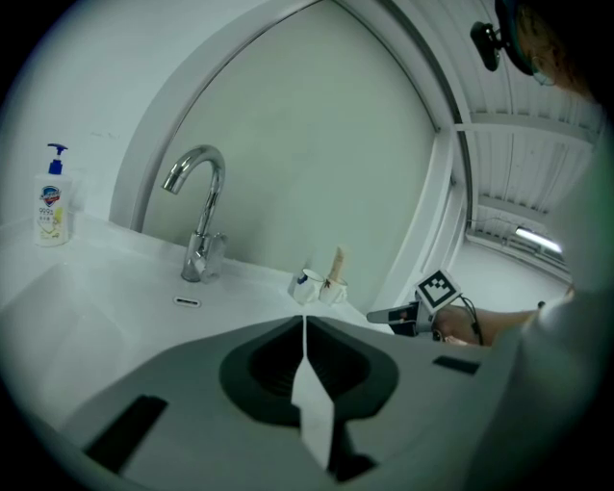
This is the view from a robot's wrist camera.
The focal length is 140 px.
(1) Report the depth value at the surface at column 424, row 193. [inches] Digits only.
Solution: 41.6
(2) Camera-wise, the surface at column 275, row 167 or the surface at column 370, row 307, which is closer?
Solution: surface at column 275, row 167
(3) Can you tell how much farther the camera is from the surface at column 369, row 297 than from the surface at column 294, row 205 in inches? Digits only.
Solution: 21.7
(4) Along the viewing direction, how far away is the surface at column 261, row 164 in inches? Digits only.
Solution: 17.5
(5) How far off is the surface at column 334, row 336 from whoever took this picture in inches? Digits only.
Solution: 2.9
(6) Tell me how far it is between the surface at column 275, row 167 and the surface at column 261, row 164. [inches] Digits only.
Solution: 2.1
